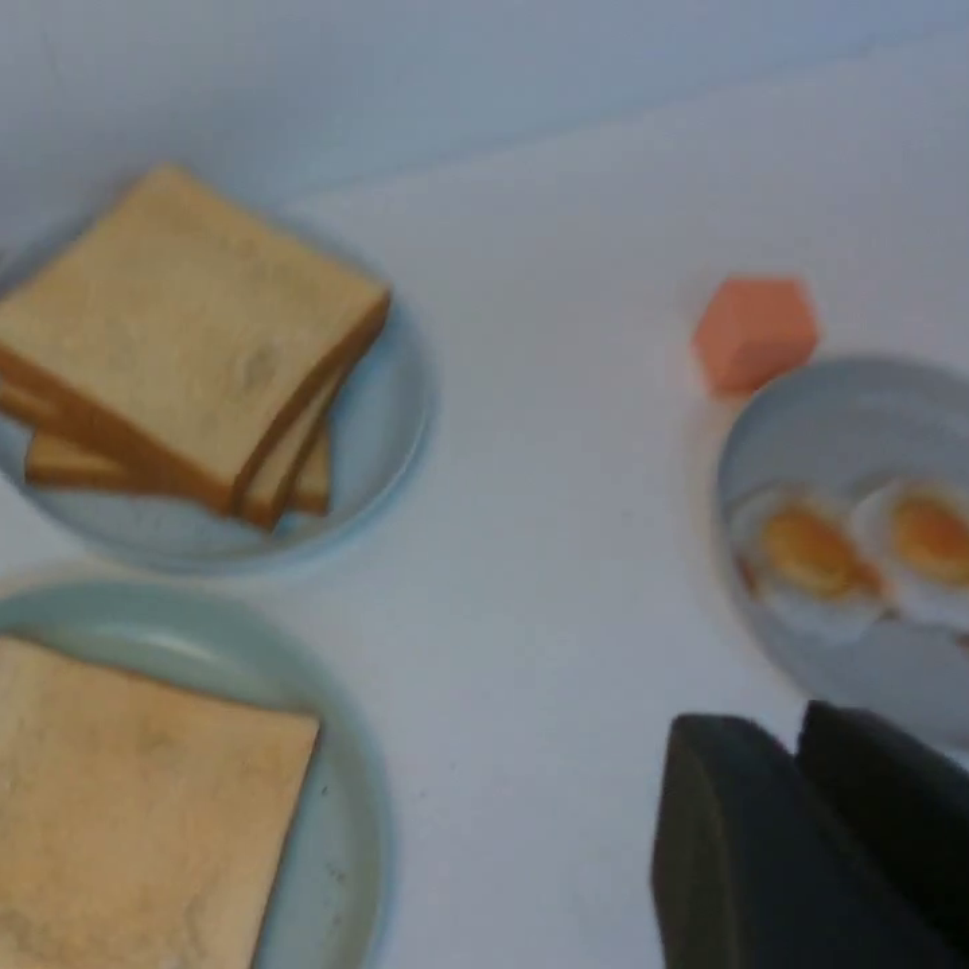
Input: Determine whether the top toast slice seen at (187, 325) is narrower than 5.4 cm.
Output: nope
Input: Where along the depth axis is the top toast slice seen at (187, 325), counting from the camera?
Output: 45 cm
